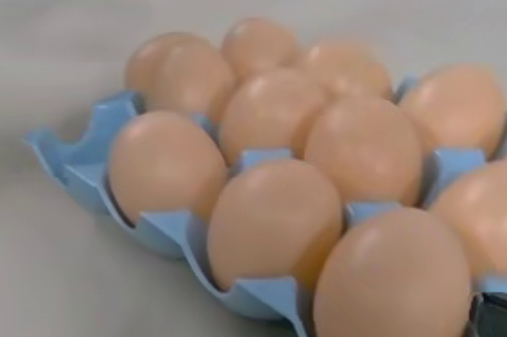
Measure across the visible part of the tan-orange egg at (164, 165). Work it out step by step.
True span ~ 4.1 cm
Edges: (107, 170), (225, 161)
Span in pixels = sqrt((225 - 107)**2 + (170 - 161)**2) = 118 px
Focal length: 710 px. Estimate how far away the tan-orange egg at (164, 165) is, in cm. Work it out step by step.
Distance from the camera = focal length * true span / span in pixels = 710 * 4.1 / 118 = 24.7 cm
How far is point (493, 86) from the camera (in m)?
0.26
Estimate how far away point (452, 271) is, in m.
0.18
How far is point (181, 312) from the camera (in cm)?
24.5
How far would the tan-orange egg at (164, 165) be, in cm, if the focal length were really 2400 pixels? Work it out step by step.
Distance from the camera = focal length * true span / span in pixels = 2400 * 4.1 / 118 = 83.4 cm
